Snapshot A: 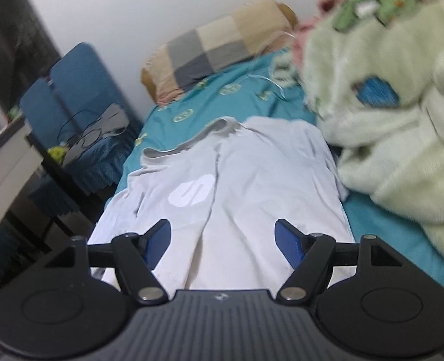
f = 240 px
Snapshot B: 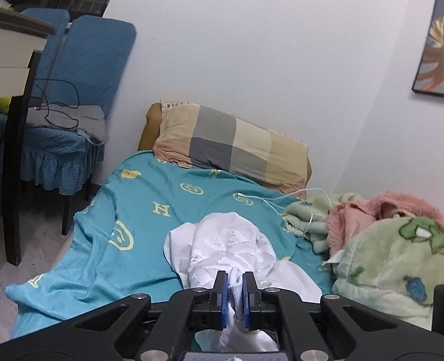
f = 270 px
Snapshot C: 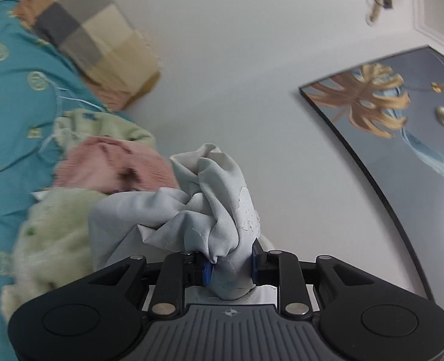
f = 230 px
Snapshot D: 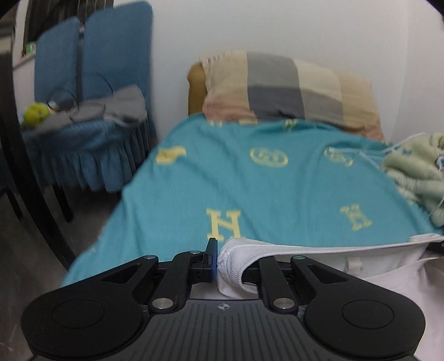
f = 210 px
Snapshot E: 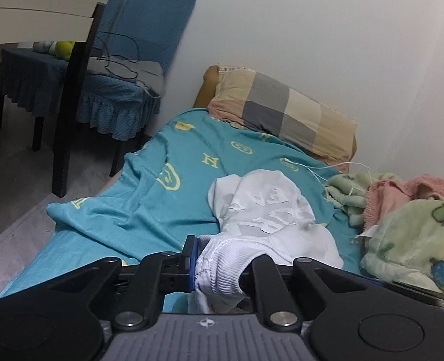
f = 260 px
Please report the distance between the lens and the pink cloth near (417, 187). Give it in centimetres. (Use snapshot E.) Roughly 60.5 cm from the viewpoint.
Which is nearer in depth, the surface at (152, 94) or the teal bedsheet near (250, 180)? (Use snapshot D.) Closer: the teal bedsheet near (250, 180)
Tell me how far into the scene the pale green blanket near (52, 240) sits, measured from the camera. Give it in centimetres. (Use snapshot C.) That's 30.3 cm.
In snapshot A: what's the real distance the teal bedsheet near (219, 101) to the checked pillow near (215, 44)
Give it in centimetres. My estimate is 36.0 cm.
